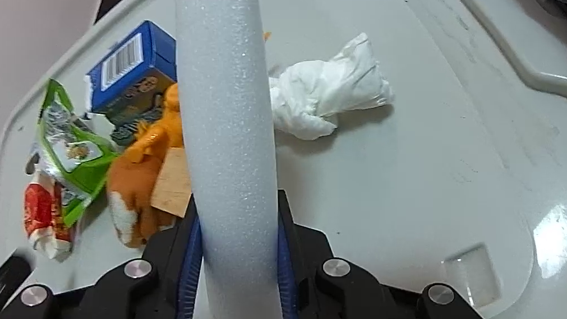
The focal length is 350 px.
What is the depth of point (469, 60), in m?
0.142
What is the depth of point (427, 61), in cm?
15.6
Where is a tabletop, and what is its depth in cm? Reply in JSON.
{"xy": [488, 124], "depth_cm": 12.5}
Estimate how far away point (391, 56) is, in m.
0.169
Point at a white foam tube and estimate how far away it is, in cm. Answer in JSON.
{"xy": [227, 124], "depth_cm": 9.5}
